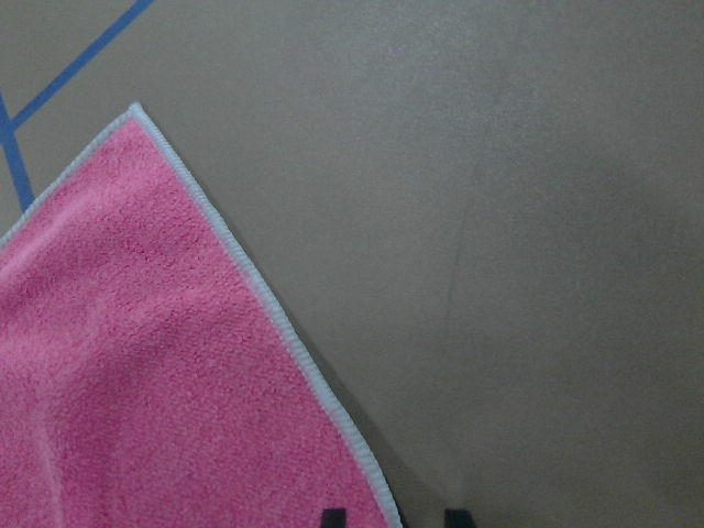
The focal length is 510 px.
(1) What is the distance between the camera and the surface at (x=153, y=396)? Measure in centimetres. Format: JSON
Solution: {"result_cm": 20.6}
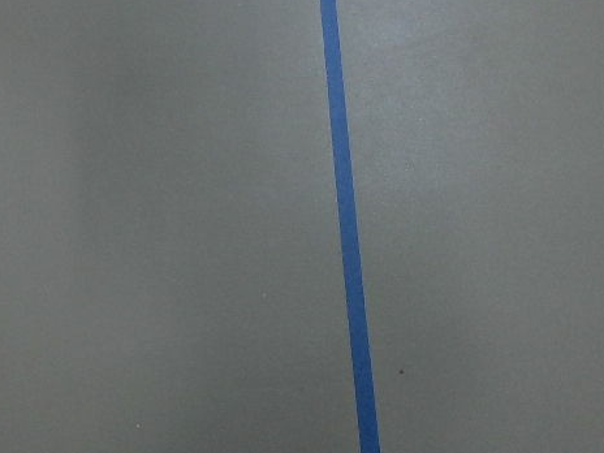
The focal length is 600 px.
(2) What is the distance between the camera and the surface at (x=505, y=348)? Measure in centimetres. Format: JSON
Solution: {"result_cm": 32.8}
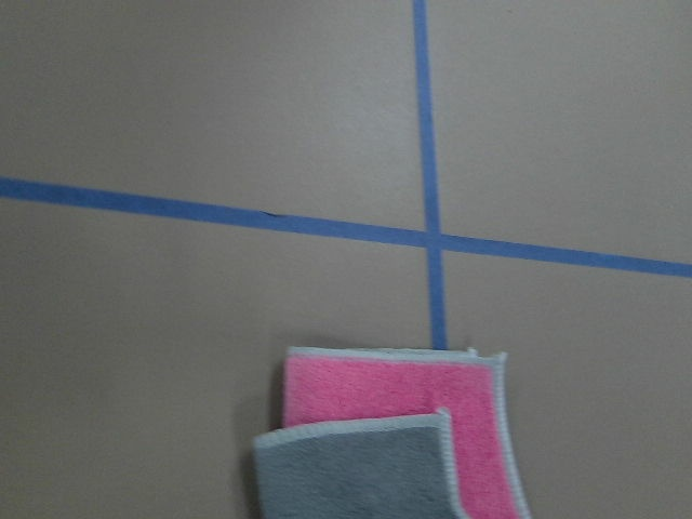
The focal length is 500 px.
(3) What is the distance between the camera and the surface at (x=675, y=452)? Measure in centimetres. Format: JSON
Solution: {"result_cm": 31.8}
